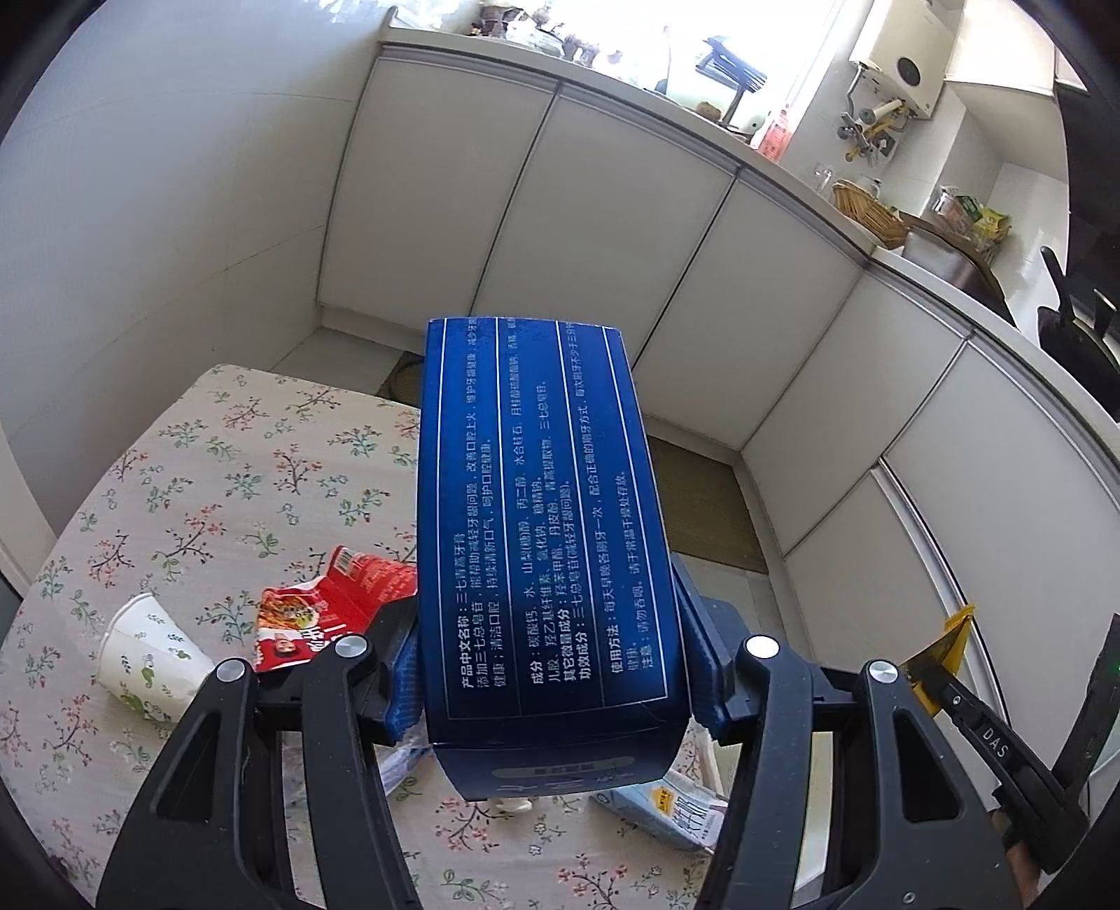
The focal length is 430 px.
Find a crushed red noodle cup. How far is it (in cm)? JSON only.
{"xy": [305, 617], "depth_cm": 23.9}
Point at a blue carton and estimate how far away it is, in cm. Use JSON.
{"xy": [550, 627], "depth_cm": 8.5}
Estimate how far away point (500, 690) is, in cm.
7.9
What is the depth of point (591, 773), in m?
0.085
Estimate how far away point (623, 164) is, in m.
0.706
